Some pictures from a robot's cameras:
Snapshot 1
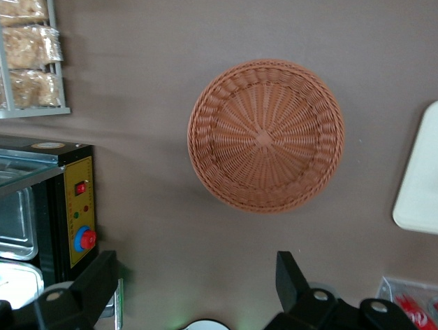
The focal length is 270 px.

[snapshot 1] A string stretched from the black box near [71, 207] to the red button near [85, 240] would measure 10.4 centimetres.
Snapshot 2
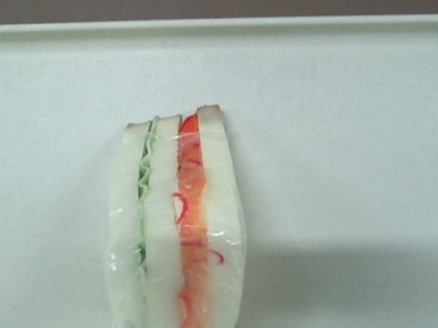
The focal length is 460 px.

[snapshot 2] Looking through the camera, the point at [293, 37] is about 22.7 centimetres away.
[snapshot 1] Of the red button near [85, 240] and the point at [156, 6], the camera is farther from the red button near [85, 240].
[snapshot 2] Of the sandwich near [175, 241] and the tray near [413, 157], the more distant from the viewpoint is the tray.
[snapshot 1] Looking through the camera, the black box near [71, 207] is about 55.5 centimetres away.
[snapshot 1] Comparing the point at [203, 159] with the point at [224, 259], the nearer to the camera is the point at [203, 159].
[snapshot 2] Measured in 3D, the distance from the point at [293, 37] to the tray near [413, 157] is 8.1 centimetres.
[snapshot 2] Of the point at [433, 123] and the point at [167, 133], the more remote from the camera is the point at [433, 123].
